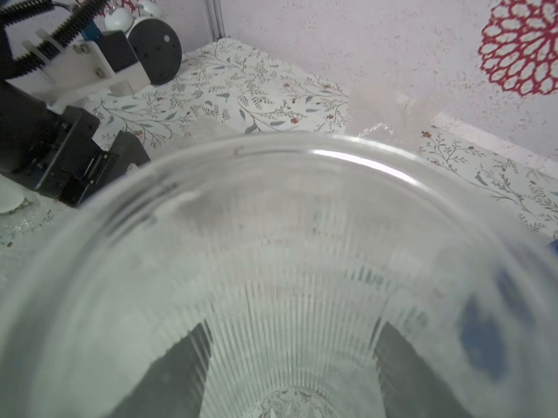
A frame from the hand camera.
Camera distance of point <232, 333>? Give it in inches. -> It's 3.9 inches away.
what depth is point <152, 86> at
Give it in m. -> 0.538 meters from the camera.
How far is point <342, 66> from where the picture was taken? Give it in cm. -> 54.2 centimeters.
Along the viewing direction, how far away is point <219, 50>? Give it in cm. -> Its depth is about 64.1 centimeters.
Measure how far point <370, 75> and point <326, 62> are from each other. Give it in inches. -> About 4.6 inches, straight-line.
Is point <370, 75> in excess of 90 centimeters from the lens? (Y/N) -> N
